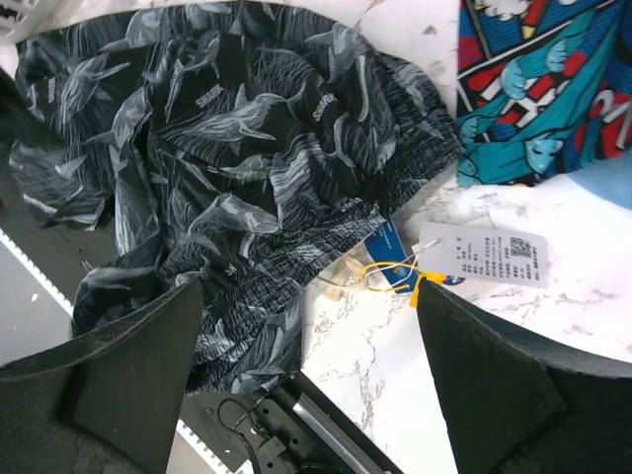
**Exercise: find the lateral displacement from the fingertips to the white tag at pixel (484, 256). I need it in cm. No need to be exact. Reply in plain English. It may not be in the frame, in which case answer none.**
The side-to-side move that centers the gripper on the white tag at pixel (484, 256) is 14 centimeters to the right.

